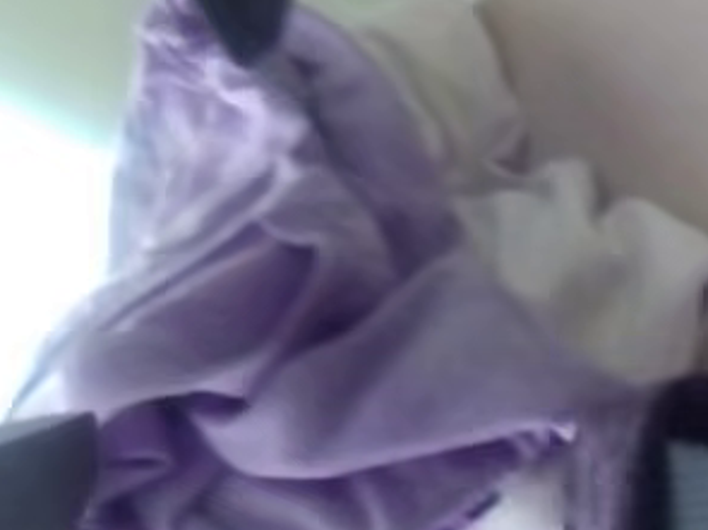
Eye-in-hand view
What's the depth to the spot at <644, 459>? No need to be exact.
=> About 9 centimetres
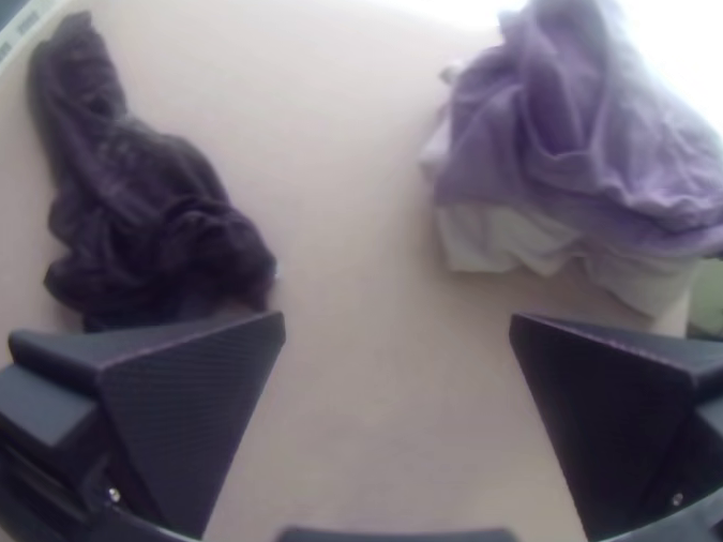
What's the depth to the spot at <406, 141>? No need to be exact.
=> About 35 centimetres
